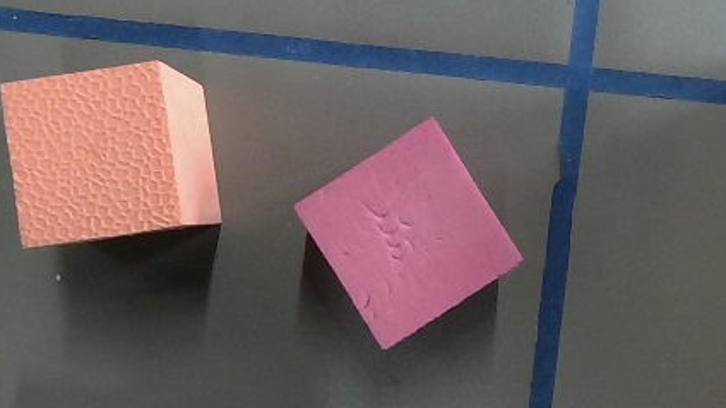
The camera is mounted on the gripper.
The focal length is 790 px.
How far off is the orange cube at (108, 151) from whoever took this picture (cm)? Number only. 28.5
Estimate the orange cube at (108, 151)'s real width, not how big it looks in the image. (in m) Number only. 0.079
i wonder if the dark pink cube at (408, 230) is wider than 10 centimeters Nope
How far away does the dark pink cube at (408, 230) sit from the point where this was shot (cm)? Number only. 28.3
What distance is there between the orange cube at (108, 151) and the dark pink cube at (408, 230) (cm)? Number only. 11.1
